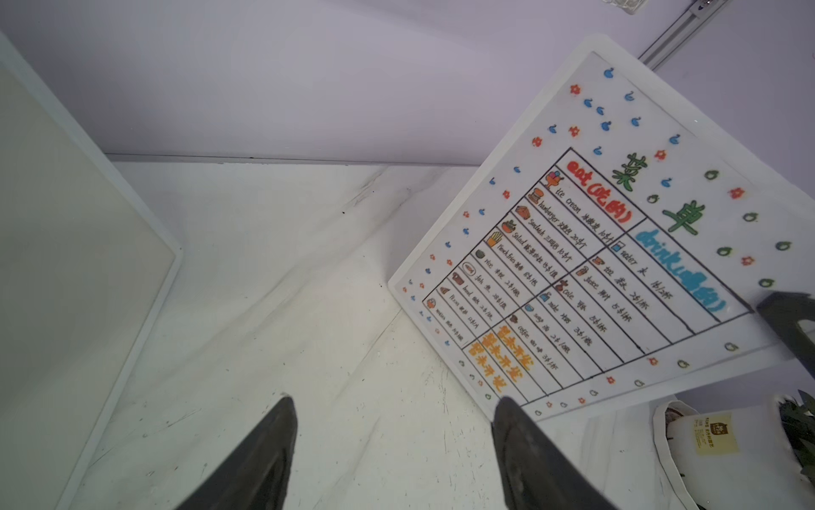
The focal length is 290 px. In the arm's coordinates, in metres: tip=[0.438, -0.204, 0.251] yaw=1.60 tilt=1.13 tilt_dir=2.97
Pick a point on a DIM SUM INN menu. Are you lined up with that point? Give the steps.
DIM SUM INN menu: at (587, 280)
Spot straight below the gripper: (305, 449)
Error right in the picture ≈ 0.182 m
Error up in the picture ≈ 0.105 m
Picture right, in the arm's axes = (cos(yaw), sin(yaw)) = (cos(1.60), sin(1.60)) = (-0.029, 1.000)
Picture up, in the arm's axes = (-sin(yaw), cos(yaw)) = (-1.000, -0.029)
Move = error right · picture right + error up · picture up = 0.182 · (-0.029, 1.000) + 0.105 · (-1.000, -0.029) = (-0.110, 0.179) m
New position = tip + move = (0.438, -0.204) + (-0.110, 0.179) = (0.328, -0.025) m
Distance to move = √((-0.110)² + 0.179²) = 0.210 m
Lined up (within 0.02 m)? 0.210 ≥ 0.02, so no
